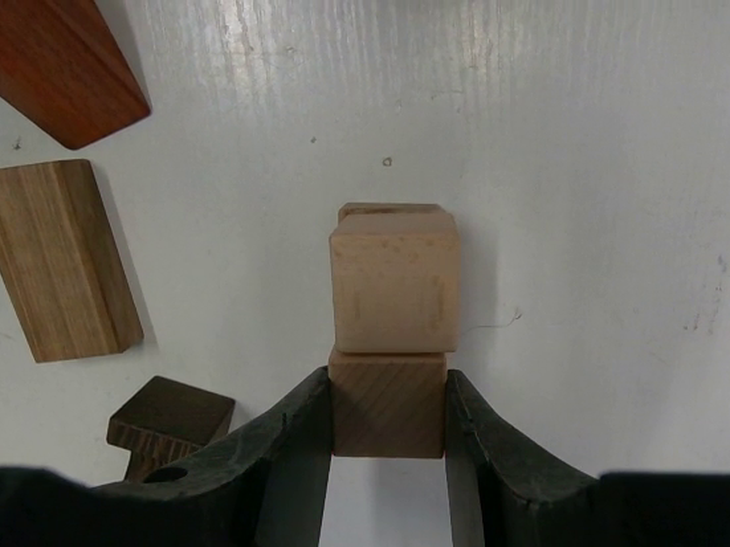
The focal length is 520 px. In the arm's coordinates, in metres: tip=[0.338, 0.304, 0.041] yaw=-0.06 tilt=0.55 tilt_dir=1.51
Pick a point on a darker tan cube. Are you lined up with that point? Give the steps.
Darker tan cube: pixel (388, 404)
Where the gripper would land: (389, 379)
Offset right in the picture ≈ 0.000 m
Offset up in the picture ≈ 0.001 m
Picture right, in the arm's axes = (cos(yaw), sin(yaw)) = (cos(-0.06), sin(-0.06)) = (0.998, -0.060)
Picture up, in the arm's axes = (-sin(yaw), cos(yaw)) = (0.060, 0.998)
Move = offset right × picture right + offset up × picture up = 0.000 × (0.998, -0.060) + 0.001 × (0.060, 0.998) = (0.000, 0.001) m
Target = tip + move = (0.338, 0.304) + (0.000, 0.001) = (0.338, 0.305) m
Length of the move = √(0.000² + 0.001²) = 0.001 m
Lined up (within 0.02 m)? 0.001 < 0.02, so yes
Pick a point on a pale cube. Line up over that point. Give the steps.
Pale cube: pixel (392, 281)
Where the gripper would land: (389, 379)
Offset right in the picture ≈ 0.002 m
Offset up in the picture ≈ 0.034 m
Picture right, in the arm's axes = (cos(yaw), sin(yaw)) = (cos(-0.06), sin(-0.06)) = (0.998, -0.060)
Picture up, in the arm's axes = (-sin(yaw), cos(yaw)) = (0.060, 0.998)
Move = offset right × picture right + offset up × picture up = 0.002 × (0.998, -0.060) + 0.034 × (0.060, 0.998) = (0.004, 0.034) m
Target = tip + move = (0.338, 0.304) + (0.004, 0.034) = (0.342, 0.338) m
Length of the move = √(0.004² + 0.034²) = 0.034 m
Lined up to begin with (within 0.02 m)? 0.034 ≥ 0.02, so no
